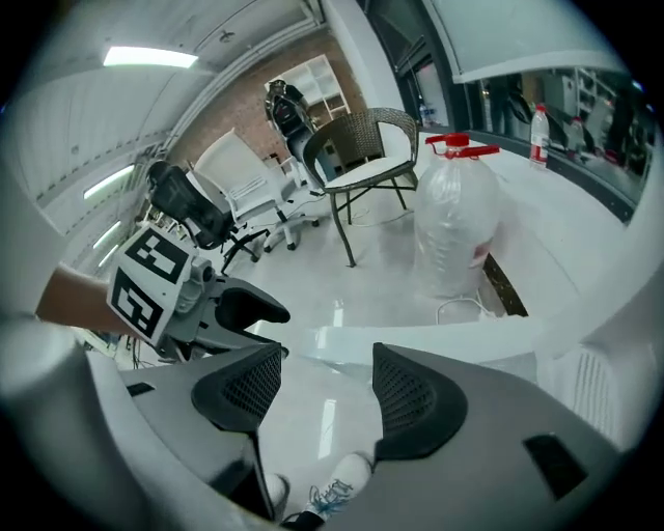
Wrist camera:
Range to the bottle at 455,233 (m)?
0.35
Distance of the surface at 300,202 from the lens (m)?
1.93
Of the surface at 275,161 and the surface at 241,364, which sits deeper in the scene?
surface at 275,161
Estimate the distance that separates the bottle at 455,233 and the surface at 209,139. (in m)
4.19
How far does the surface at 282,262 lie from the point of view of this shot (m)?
1.14
